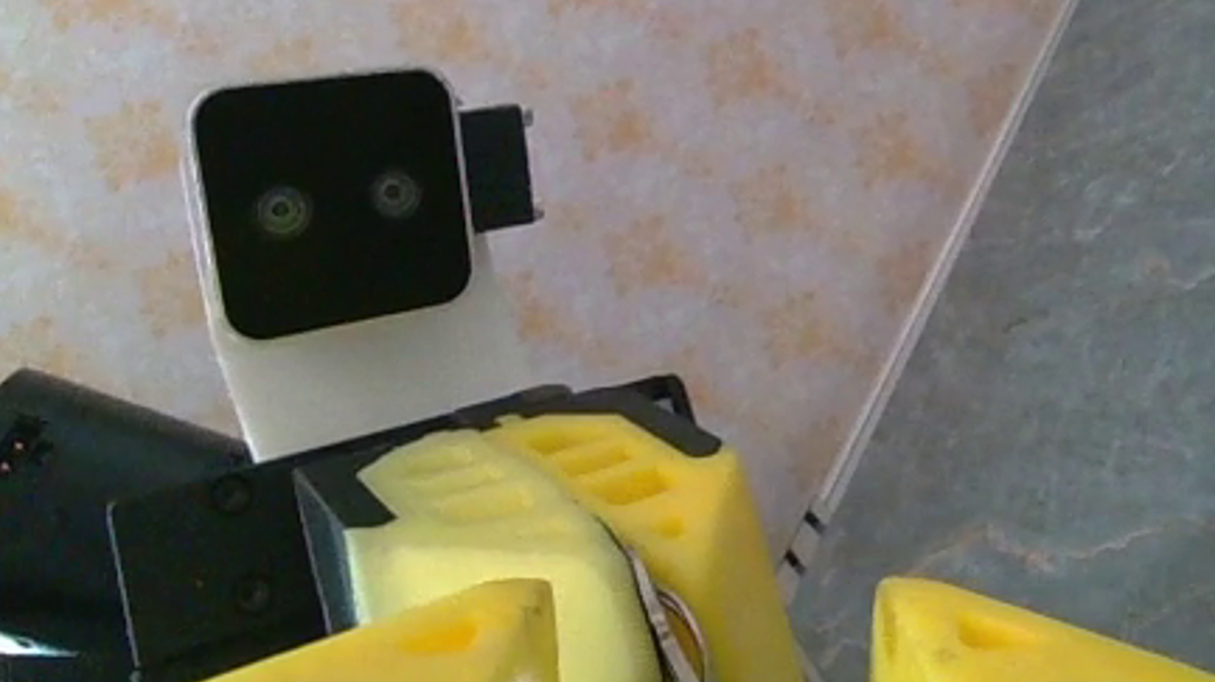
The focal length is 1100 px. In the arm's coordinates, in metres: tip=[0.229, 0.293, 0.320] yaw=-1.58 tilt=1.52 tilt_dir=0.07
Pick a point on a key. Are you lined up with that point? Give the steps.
Key: at (686, 680)
Where the gripper would land, going straight down: below the picture
Offset right in the picture: about -0.015 m
Offset up in the picture: about 0.006 m
Picture right, in the arm's axes = (cos(yaw), sin(yaw)) = (cos(-1.58), sin(-1.58)) = (-0.009, -1.000)
Picture up, in the arm's axes = (-sin(yaw), cos(yaw)) = (1.000, -0.009)
Move = offset right * picture right + offset up * picture up = -0.015 * (-0.009, -1.000) + 0.006 * (1.000, -0.009) = (0.006, 0.015) m
Target = tip + move = (0.229, 0.293) + (0.006, 0.015) = (0.235, 0.308) m
Distance to move = sqrt(0.006^2 + 0.015^2) = 0.016 m
Lined up (within 0.02 m)? 0.016 < 0.02, so yes
